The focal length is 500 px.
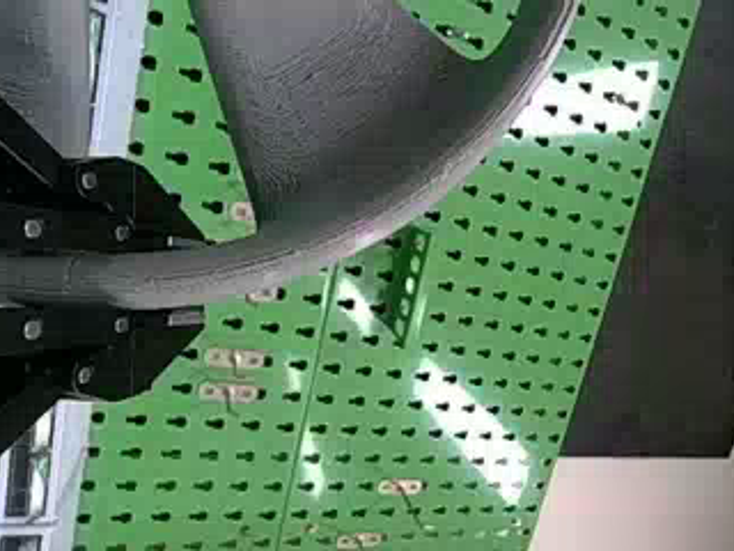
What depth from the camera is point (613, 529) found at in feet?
3.721

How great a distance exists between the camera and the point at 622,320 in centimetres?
97.1

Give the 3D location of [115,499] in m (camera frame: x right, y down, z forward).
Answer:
(-0.342, 0.307, 0.696)

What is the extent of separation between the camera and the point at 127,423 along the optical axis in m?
0.678

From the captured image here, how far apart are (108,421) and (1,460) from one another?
0.173m

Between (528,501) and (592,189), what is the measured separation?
1.928 feet

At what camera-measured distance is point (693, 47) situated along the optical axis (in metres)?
0.854

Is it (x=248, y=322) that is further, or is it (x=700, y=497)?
(x=700, y=497)

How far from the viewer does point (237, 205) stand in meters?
0.652

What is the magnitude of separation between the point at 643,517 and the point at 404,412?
0.808 meters

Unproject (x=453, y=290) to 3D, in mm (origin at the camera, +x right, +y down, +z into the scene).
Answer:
(134, 23, 764)

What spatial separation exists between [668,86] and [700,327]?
549 mm

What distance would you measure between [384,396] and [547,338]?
302 mm

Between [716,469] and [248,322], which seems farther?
[716,469]

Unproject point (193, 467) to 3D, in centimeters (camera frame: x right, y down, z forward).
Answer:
(-24.4, 27.2, 71.6)

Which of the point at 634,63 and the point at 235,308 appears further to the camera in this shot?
the point at 634,63

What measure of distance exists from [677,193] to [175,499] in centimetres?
102.4

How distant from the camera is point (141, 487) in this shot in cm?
70.2

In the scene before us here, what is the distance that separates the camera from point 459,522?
2.883 ft

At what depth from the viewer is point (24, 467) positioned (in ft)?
1.659

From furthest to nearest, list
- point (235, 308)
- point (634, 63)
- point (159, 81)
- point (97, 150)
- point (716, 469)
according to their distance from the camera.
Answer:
1. point (716, 469)
2. point (634, 63)
3. point (235, 308)
4. point (159, 81)
5. point (97, 150)

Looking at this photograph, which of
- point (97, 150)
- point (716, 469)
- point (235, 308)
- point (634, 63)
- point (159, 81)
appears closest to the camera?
point (97, 150)

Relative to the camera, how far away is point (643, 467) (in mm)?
1106
